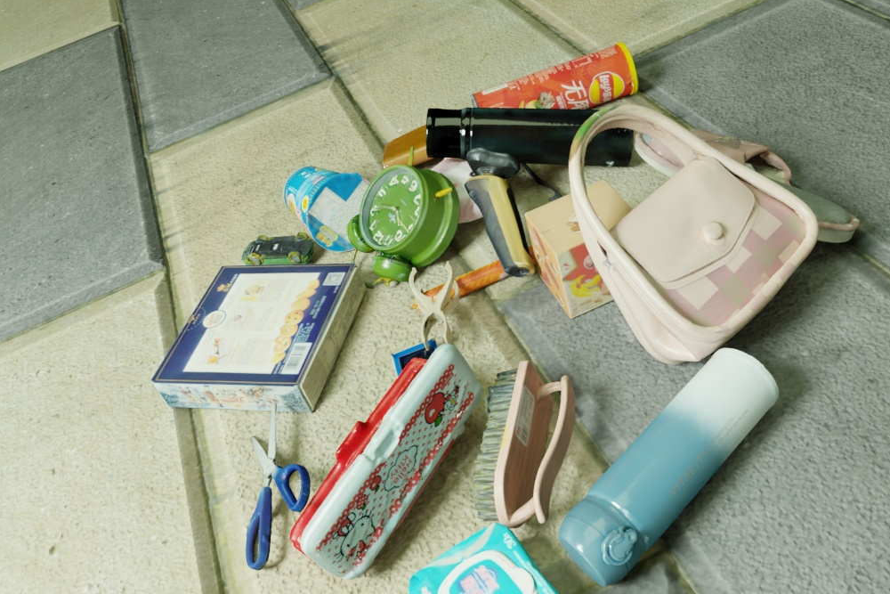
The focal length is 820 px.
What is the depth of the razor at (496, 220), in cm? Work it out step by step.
Edges: (489, 150), (508, 275)
Physical span parallel to the image plane ≈ 13.9 cm
Span in the image = √((508 − 489)² + (275 − 150)²) = 126 px
Depth = focal length × physical span ÷ span in the image = 820 × 13.9 ÷ 126 = 90.5 cm
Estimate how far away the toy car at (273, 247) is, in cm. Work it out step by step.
Edges: (244, 249), (313, 248)
Physical span parallel to the image plane ≈ 8.5 cm
Span in the image = √((313 − 244)² + (249 − 248)²) = 69 px
Depth = focal length × physical span ÷ span in the image = 820 × 8.5 ÷ 69 = 101.0 cm
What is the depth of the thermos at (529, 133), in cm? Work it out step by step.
Edges: (426, 134), (633, 138)
Physical span parallel to the image plane ≈ 25.1 cm
Span in the image = √((633 − 426)² + (138 − 134)²) = 207 px
Depth = focal length × physical span ÷ span in the image = 820 × 25.1 ÷ 207 = 99.4 cm
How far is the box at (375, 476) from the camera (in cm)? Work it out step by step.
Edges: (459, 353), (315, 563)
Physical span parallel to the image plane ≈ 21.6 cm
Span in the image = √((459 − 315)² + (563 − 353)²) = 255 px
Depth = focal length × physical span ÷ span in the image = 820 × 21.6 ÷ 255 = 69.5 cm
